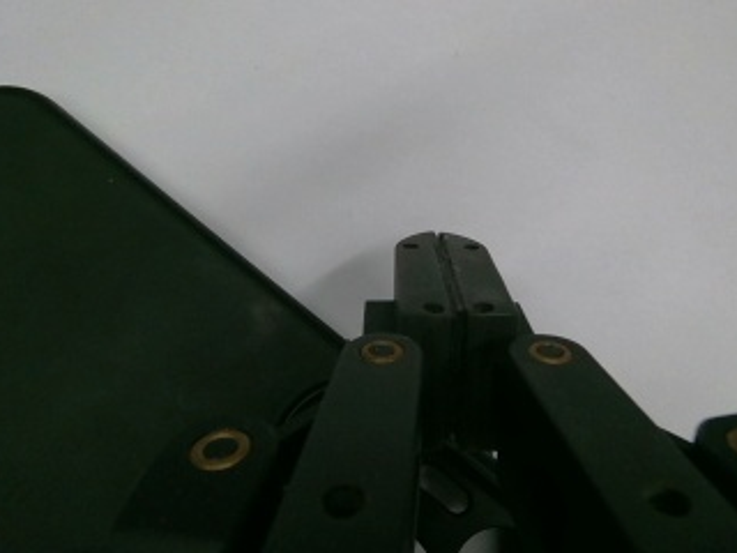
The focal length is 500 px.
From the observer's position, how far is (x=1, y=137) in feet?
0.373

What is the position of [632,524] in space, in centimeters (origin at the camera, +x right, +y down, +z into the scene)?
(2.4, 2.3, 4.4)

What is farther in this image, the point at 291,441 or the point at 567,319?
the point at 567,319

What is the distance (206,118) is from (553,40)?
0.334 feet

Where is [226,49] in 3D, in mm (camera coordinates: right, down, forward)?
(-37, -61, 136)

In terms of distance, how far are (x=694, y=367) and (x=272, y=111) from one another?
124 millimetres

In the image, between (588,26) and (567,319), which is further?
(588,26)

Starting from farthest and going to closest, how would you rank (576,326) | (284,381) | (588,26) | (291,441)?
1. (588,26)
2. (576,326)
3. (284,381)
4. (291,441)

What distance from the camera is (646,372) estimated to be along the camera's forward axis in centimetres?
11.6

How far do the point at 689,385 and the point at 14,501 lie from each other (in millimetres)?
144

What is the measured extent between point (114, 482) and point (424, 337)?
0.064 meters

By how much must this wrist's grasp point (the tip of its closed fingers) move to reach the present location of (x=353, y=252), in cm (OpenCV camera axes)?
(-2.1, -0.8, 1.0)

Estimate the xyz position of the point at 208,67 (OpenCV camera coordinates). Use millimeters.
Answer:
(-42, -55, 134)

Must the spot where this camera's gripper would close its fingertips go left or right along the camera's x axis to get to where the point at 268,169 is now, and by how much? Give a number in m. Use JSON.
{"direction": "left", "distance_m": 0.042}

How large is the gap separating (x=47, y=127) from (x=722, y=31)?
192 millimetres

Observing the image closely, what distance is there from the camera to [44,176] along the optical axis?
11.2 centimetres

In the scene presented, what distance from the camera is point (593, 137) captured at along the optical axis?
0.444 feet

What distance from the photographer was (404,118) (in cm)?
13.3

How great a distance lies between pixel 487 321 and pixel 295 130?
7.9 cm

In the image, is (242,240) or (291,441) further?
(242,240)

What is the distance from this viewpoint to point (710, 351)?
0.389 feet

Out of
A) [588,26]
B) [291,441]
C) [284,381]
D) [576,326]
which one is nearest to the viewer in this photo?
[291,441]

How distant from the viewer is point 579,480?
0.171 feet

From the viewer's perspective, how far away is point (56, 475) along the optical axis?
0.314 feet

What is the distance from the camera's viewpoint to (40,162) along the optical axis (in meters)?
0.112

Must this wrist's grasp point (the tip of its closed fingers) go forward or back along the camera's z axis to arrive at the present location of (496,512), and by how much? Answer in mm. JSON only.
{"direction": "back", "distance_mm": 26}

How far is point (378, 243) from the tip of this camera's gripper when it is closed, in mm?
21
